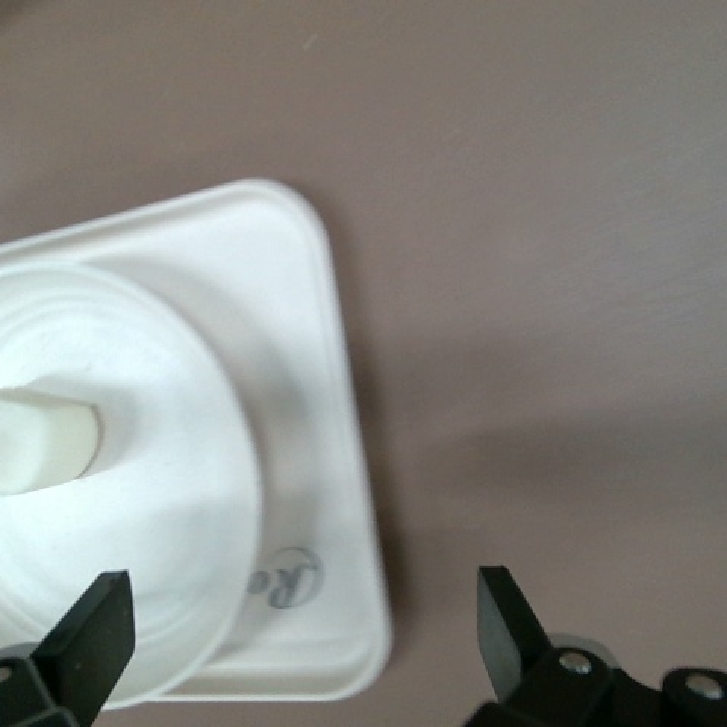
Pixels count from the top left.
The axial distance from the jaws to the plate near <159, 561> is 10.8 cm.
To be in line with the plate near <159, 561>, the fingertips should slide 7.5 cm left.
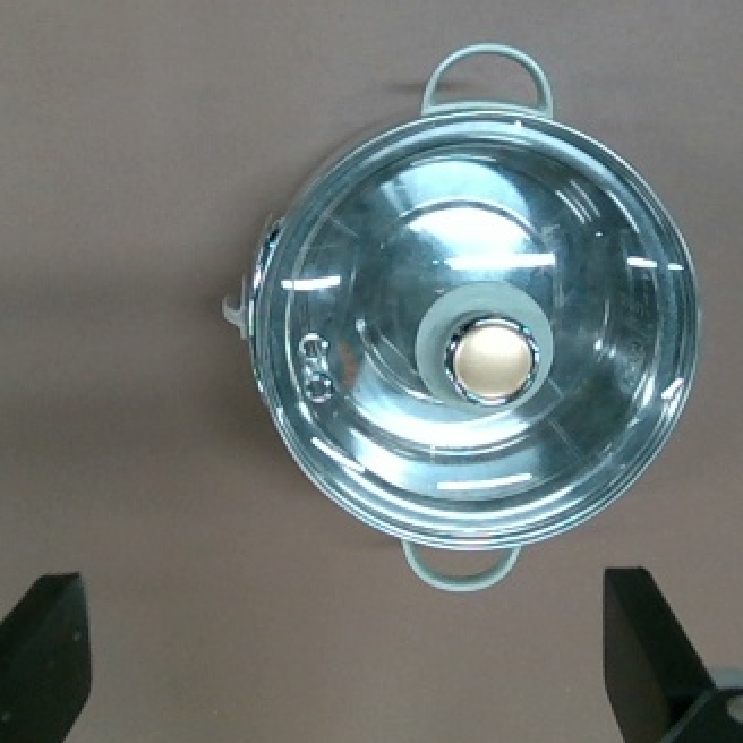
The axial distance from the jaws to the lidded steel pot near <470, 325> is 26.5 cm.
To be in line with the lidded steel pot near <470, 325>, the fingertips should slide 4.5 cm right.
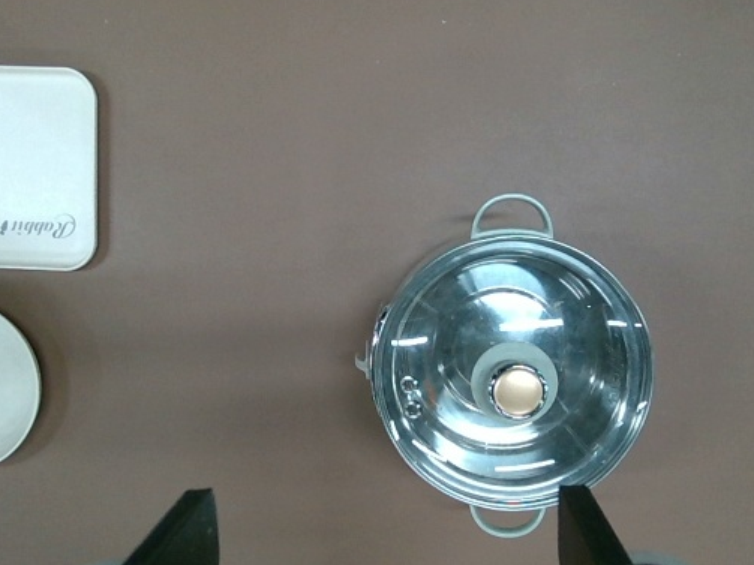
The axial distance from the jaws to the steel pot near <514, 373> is 28.7 cm.
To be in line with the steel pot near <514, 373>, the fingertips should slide 8.3 cm right.
